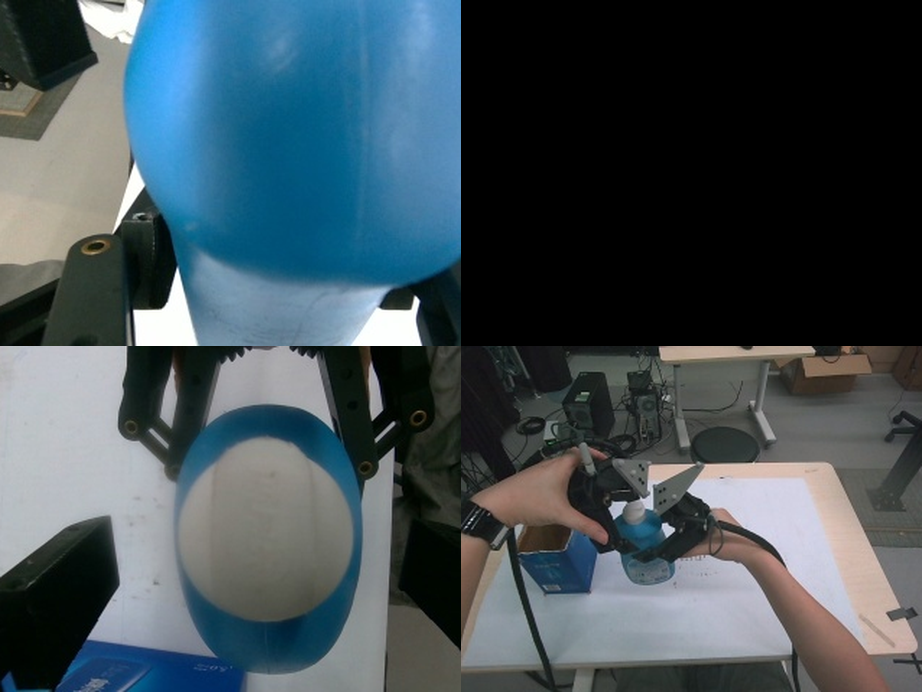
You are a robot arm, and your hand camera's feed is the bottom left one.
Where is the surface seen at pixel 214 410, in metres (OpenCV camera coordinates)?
(-0.020, -0.128, 0.367)

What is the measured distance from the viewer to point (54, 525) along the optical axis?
391mm

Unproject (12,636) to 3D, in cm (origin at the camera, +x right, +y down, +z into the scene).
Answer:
(-5.2, 2.8, 7.3)

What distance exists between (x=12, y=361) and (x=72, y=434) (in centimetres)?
13.9

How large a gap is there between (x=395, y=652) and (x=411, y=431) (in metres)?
1.087

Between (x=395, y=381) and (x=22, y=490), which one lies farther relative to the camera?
(x=22, y=490)

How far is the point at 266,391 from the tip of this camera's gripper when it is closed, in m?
0.292

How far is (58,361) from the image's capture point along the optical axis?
0.400m

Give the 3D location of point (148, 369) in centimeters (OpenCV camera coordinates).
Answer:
(-2.3, -4.1, 8.6)

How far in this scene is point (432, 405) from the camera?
8.5 centimetres

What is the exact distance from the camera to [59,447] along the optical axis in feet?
1.296

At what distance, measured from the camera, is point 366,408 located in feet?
0.283

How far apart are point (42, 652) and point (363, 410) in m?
0.105

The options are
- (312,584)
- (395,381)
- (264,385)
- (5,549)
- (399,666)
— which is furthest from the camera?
(399,666)

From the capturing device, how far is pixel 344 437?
91 mm

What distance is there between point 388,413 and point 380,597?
290 millimetres

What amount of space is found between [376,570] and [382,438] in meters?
0.274

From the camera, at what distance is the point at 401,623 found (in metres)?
0.973

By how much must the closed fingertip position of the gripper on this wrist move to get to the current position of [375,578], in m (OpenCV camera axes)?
(0.146, 0.056, 0.220)

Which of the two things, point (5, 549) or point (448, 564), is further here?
point (5, 549)

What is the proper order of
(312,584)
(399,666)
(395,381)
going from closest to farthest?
1. (312,584)
2. (395,381)
3. (399,666)

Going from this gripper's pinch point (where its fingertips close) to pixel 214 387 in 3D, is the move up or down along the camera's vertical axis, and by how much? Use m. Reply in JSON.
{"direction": "up", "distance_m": 0.047}

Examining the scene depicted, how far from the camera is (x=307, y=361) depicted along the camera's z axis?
35.4 cm

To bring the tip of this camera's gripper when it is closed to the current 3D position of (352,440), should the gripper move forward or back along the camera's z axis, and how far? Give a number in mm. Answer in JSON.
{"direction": "back", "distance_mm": 23}

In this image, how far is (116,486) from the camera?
381 mm
